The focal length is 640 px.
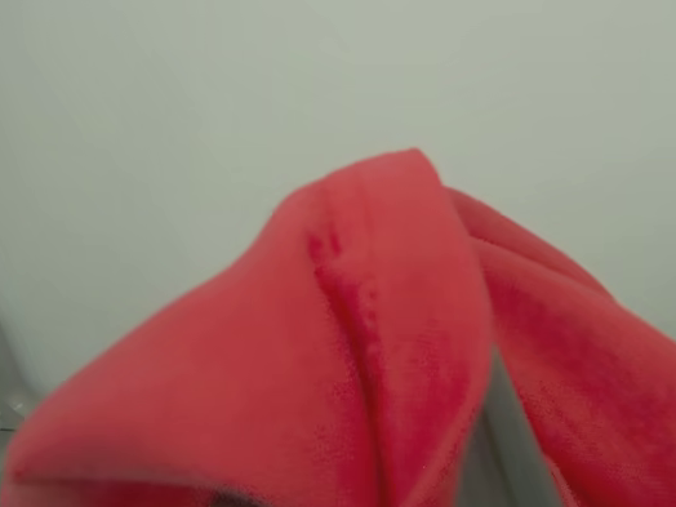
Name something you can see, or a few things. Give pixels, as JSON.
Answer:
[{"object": "cloth", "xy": [381, 390]}]

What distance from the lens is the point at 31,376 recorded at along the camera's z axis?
3.711ft

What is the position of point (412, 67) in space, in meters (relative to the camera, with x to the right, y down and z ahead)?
(0.082, -0.206, 0.696)

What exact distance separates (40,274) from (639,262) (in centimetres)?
87.6

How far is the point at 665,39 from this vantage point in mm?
593

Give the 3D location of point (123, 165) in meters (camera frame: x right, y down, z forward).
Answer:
(-0.299, -0.123, 0.895)

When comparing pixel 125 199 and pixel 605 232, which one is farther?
pixel 125 199

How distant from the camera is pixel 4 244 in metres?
1.04

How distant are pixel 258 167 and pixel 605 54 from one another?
0.43 meters

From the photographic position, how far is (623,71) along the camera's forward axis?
0.62 m

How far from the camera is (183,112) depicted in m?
0.83

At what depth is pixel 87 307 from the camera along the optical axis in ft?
3.37

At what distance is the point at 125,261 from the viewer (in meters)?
0.96

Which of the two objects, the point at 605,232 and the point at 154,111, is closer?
the point at 605,232

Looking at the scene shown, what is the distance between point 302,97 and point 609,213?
37.4cm

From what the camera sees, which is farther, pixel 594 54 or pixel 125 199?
pixel 125 199

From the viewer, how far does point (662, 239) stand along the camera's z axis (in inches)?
26.48

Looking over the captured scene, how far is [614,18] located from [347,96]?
0.964 ft
